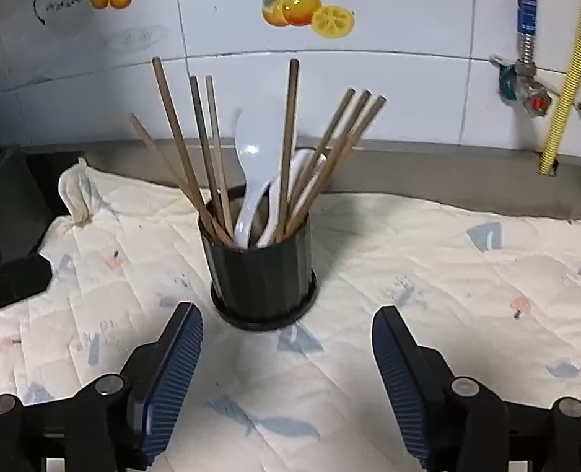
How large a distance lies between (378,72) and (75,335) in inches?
17.78

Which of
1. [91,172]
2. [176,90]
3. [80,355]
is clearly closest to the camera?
[80,355]

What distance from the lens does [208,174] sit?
36.5 cm

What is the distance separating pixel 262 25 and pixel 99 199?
13.72 inches

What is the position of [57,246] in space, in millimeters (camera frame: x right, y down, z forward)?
(-345, 21, 488)

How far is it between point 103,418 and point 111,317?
0.365 metres

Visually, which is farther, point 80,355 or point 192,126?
point 192,126

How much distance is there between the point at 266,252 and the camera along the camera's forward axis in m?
0.314

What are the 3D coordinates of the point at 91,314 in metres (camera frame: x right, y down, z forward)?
(-0.231, 0.095, 0.395)

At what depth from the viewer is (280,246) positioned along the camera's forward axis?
1.037 feet

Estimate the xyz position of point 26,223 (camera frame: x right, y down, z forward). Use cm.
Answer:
(-38.5, -1.1, 45.7)

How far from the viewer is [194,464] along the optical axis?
0.269m

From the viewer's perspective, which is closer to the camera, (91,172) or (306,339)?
(306,339)

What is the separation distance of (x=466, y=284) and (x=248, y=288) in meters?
0.243

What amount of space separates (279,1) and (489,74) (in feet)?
0.820

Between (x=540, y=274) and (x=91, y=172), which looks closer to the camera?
(x=540, y=274)

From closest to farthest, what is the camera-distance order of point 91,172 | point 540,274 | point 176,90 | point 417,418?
point 417,418 → point 540,274 → point 176,90 → point 91,172

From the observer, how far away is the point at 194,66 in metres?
0.414

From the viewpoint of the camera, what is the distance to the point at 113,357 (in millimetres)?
351

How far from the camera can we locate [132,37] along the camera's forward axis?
1.296 ft

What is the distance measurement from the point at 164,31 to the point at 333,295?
365 mm

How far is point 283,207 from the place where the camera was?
341 mm

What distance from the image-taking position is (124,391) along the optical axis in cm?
7.9
